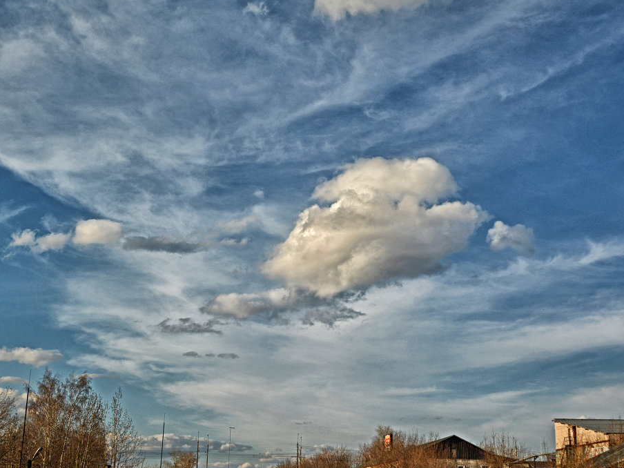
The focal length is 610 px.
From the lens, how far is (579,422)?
65.9 meters

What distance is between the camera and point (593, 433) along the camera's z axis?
196 ft

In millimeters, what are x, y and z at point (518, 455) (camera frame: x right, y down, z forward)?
(12061, 13000, 35773)

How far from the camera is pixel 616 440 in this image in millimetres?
40920

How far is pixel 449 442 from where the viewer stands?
71.8 m

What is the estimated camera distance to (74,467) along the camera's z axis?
5856 cm

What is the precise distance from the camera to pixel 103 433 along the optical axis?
6510 cm

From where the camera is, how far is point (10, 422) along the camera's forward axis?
179 ft

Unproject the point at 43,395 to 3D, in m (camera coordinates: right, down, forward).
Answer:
(-27.52, 16.53, 62.04)

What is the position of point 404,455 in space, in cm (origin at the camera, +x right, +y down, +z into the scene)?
(791, 1893, 5195)

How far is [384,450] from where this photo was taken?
7411 centimetres

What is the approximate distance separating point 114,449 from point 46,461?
41.0ft

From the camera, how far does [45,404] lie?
200 ft
